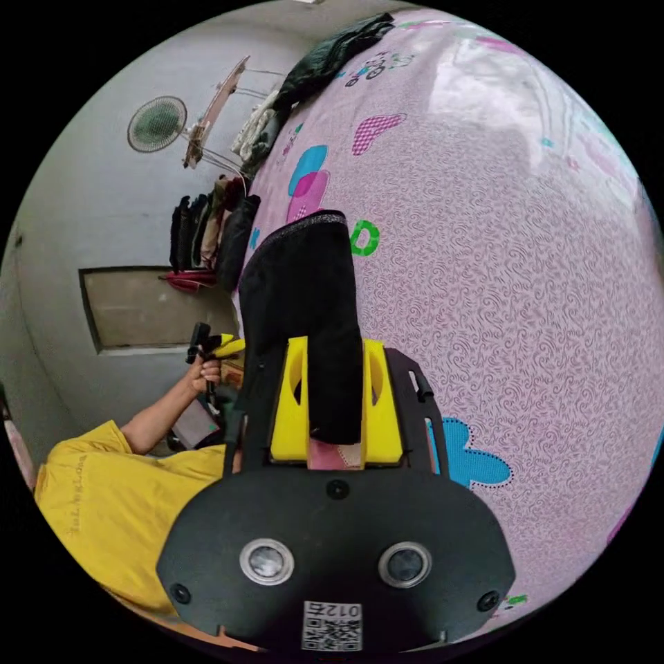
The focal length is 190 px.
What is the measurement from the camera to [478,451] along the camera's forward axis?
0.112m

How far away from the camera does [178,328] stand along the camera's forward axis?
157.0 cm

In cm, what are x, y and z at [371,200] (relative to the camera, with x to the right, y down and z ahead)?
(4.3, -15.9, 18.9)

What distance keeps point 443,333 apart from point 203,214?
1.235 metres

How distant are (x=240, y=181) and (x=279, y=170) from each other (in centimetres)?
55.1

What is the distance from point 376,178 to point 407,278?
0.452 feet

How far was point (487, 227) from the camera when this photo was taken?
0.103m

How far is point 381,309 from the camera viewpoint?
7.31 inches

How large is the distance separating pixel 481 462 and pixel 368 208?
275 millimetres

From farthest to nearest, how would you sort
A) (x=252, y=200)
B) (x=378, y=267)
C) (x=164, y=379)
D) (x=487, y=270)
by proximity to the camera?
(x=164, y=379) > (x=252, y=200) > (x=378, y=267) > (x=487, y=270)

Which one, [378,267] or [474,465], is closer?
[474,465]

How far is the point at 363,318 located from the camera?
0.203m

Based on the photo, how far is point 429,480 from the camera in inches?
1.73

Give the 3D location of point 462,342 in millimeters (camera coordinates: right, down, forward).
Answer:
(97, 3, 127)

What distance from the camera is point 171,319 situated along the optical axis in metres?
1.471

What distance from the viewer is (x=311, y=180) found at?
29.3 centimetres

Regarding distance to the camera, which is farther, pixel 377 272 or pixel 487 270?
pixel 377 272

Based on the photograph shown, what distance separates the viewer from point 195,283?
1402mm

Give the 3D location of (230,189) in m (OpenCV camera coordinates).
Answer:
(-0.541, -0.776, 0.752)

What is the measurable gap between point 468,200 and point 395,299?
0.111 metres

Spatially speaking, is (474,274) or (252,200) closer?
(474,274)

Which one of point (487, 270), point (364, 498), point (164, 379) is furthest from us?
point (164, 379)

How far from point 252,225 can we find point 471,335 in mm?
722
